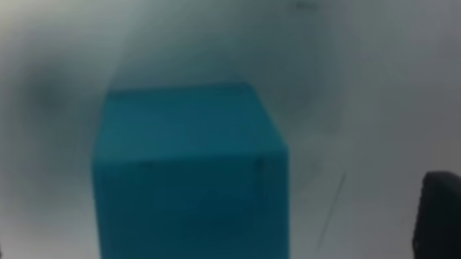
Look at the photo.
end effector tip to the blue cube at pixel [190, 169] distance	0.02m
